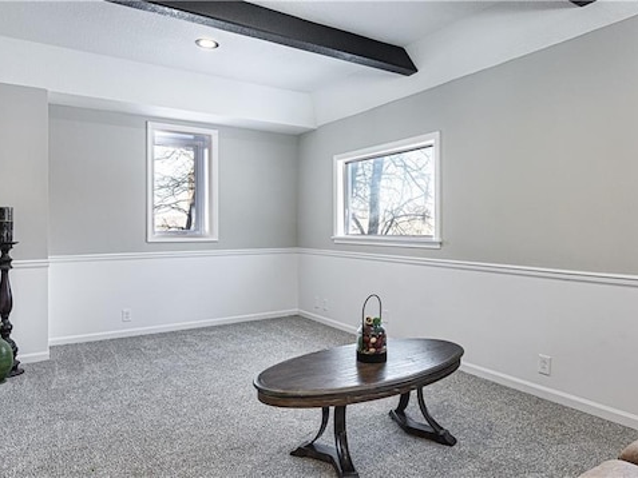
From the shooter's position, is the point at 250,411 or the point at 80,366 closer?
the point at 250,411

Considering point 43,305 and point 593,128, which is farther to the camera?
point 43,305

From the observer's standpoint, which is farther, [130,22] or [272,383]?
[130,22]

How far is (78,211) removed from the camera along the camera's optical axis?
4.71m

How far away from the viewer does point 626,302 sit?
2.62 metres

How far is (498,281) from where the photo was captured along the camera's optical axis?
3392mm

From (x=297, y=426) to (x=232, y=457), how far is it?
458 millimetres

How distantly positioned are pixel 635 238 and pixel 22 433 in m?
3.61

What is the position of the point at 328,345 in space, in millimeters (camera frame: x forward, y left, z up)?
(4502, -95, -1017)

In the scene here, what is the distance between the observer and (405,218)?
448 cm

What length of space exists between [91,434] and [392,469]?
1660 millimetres

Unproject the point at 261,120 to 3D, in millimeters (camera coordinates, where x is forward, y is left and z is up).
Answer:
(5208, 624, 1300)

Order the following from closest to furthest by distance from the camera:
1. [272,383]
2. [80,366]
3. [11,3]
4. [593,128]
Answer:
[272,383] < [593,128] < [11,3] < [80,366]

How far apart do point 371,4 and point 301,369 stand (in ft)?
8.04

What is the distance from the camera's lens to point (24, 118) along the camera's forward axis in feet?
13.3

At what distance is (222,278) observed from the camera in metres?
5.50

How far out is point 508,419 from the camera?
273 cm

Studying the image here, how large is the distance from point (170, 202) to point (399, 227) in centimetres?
259

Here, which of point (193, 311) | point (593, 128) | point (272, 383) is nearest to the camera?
point (272, 383)

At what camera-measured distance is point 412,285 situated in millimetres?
4205

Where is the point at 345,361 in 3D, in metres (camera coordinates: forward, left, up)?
(2.40, -0.14, -0.63)

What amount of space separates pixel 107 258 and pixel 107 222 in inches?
14.3

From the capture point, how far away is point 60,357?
4.22m
